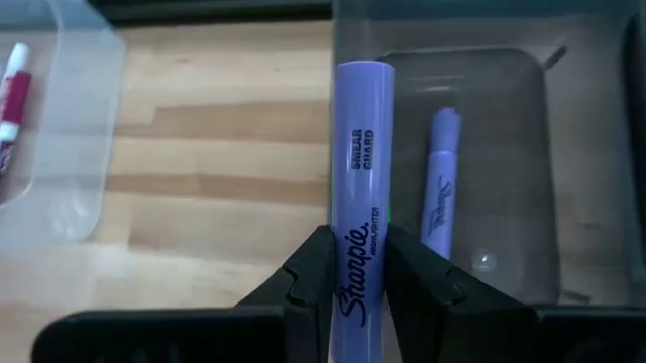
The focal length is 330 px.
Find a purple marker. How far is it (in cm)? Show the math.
Position in the image: (361, 122)
Edge pixels: (332, 211), (387, 212)
Span in pixels = √((387 - 332)² + (212 - 211)²) = 55 px
True span ≈ 1.6 cm
Depth = focal length × true span / span in pixels = 330 × 1.6 / 55 = 9.6 cm
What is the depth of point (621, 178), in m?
0.196
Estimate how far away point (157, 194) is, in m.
0.244
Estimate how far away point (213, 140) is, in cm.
24.4
